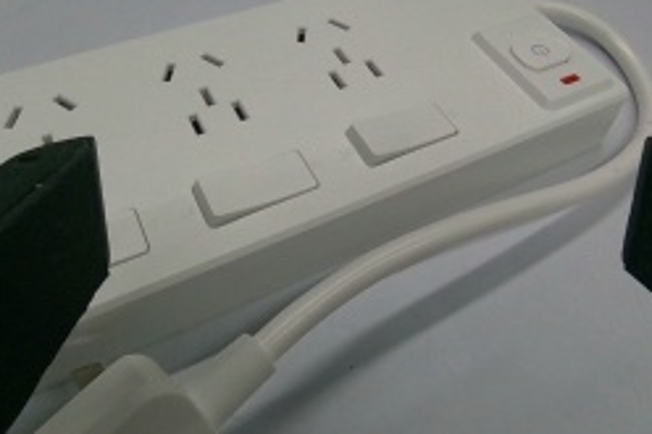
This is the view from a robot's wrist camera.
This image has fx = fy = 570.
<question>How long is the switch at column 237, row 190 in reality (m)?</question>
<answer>About 0.029 m.</answer>
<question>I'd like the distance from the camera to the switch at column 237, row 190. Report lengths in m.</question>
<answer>About 0.142 m.</answer>
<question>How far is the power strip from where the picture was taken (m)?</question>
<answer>About 0.159 m.</answer>
